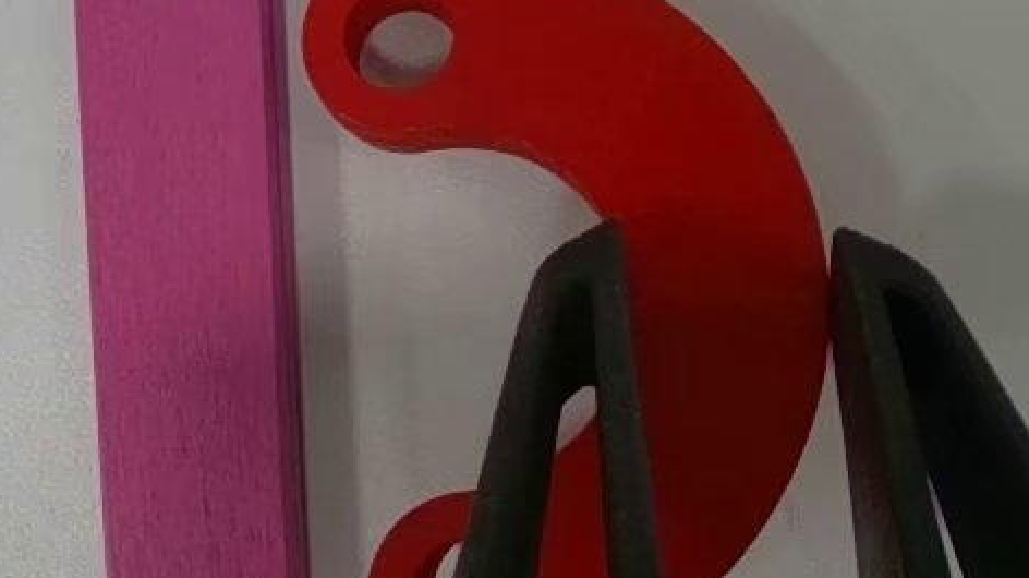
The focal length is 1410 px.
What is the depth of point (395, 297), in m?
0.142
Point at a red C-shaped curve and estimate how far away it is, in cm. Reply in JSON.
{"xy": [650, 101], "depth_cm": 12.4}
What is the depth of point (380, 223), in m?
0.142
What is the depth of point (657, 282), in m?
0.124
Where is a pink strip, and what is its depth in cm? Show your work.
Position in the image: (192, 439)
Endpoints: (99, 479), (304, 469)
Span in pixels = sqrt((304 - 99)^2 + (479 - 469)^2) = 205 px
Physical span: about 2.0 cm
Depth = focal length * physical span / span in pixels = 1410 * 2.0 / 205 = 13.8 cm
